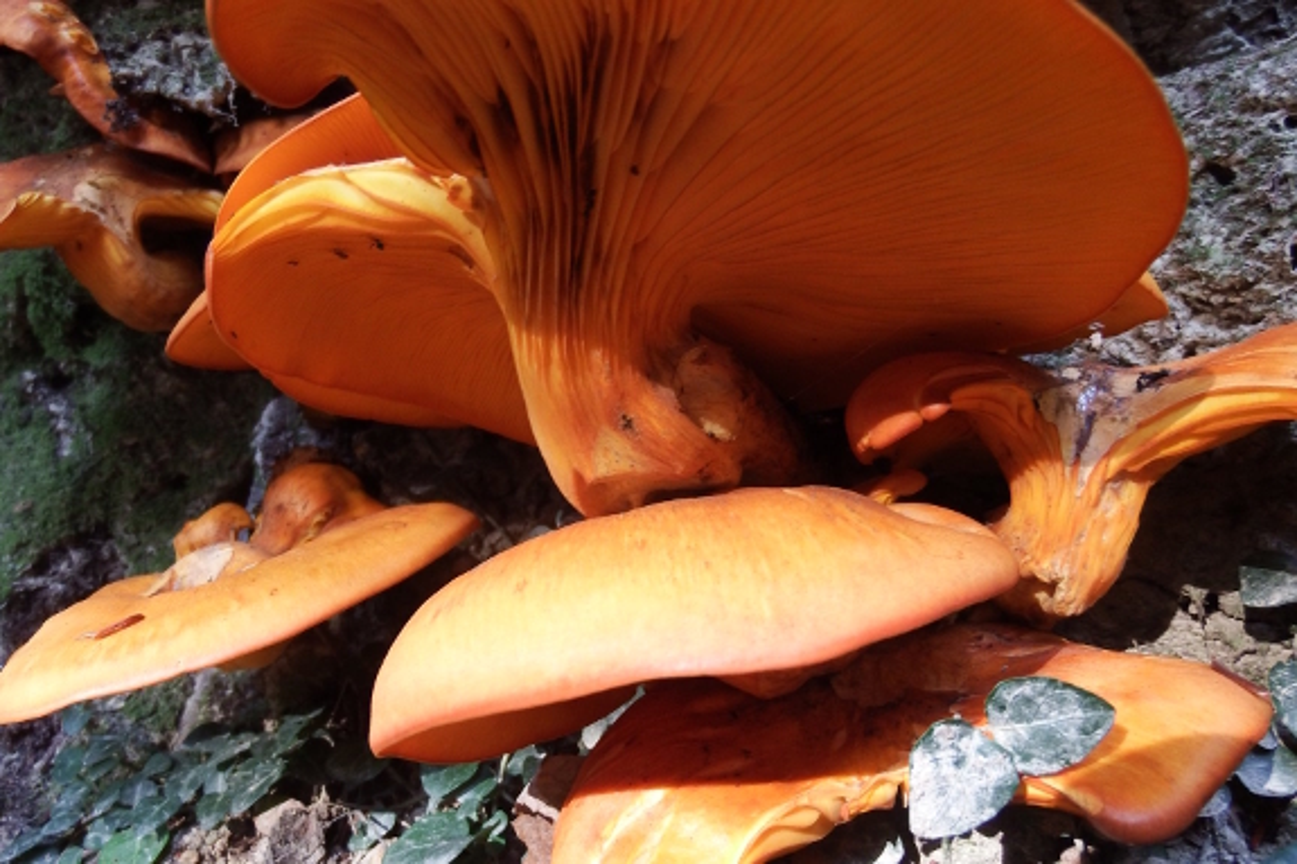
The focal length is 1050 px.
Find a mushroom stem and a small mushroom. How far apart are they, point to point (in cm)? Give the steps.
Mushroom stem: pixel (653, 422), depth ≈ 19.7 cm
Small mushroom: pixel (668, 610), depth ≈ 14.6 cm
Gap in the image plane ≈ 2.6 cm
Depth gap = 19.7 - 14.6 = 5.1 cm
Distance = sqrt(gap in the image plane^2 + depth gap^2) = sqrt(2.6^2 + 5.1^2) = 5.7 cm
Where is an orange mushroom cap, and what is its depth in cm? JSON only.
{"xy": [871, 734], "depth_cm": 18.0}
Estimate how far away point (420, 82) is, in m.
0.167
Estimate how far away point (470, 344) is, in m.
0.262
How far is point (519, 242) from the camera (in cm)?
18.8
